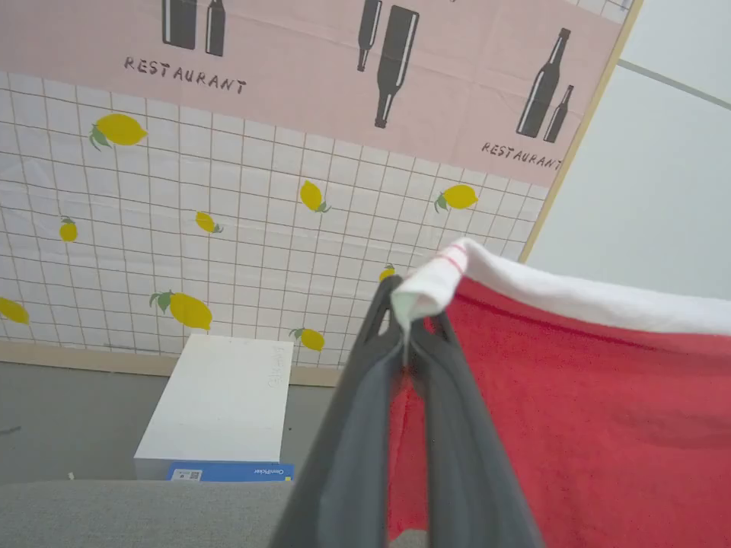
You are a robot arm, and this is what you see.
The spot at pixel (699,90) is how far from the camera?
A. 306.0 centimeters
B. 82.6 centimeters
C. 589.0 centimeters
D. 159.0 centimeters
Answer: B
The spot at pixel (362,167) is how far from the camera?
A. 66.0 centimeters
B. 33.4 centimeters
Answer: A
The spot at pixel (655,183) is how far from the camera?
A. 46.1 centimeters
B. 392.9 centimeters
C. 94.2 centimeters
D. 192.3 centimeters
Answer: C
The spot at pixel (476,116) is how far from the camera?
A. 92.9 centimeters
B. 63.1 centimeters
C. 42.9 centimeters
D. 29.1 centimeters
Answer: B
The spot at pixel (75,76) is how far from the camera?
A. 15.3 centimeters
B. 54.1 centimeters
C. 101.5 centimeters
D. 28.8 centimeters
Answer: B
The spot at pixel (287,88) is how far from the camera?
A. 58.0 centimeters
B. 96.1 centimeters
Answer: A
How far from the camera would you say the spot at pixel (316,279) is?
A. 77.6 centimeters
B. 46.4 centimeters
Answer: A
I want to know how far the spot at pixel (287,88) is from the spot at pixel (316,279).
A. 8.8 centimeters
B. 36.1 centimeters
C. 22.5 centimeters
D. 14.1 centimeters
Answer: B
